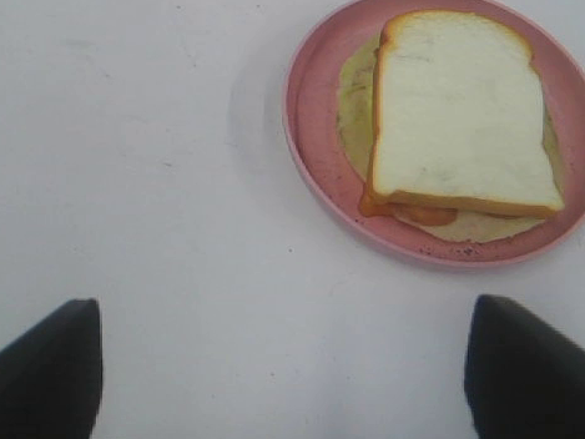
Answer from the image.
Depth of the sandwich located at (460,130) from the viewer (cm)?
37.2 cm.

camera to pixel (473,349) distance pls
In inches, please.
4.8 in.

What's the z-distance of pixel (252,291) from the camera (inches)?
14.8 in.

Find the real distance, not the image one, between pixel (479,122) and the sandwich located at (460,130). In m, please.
0.014 m.

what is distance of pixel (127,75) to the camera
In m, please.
0.426 m.

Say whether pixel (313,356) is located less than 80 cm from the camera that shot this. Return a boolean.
True

